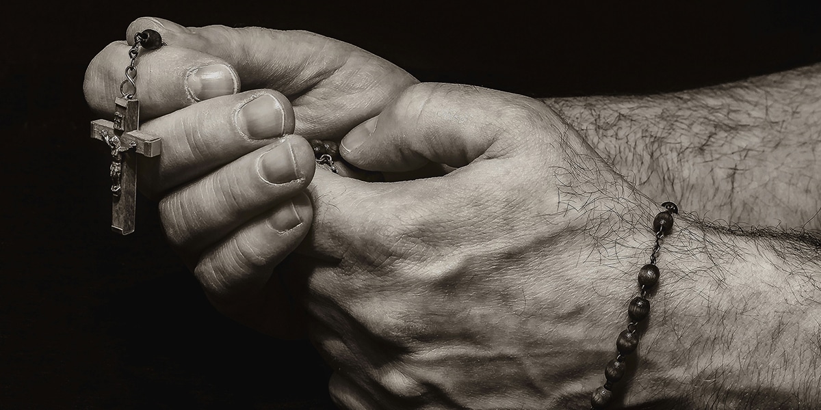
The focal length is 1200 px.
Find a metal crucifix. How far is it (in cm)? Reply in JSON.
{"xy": [127, 139], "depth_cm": 23.5}
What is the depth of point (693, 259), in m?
0.239
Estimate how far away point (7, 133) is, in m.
0.341
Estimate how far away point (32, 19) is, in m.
0.337
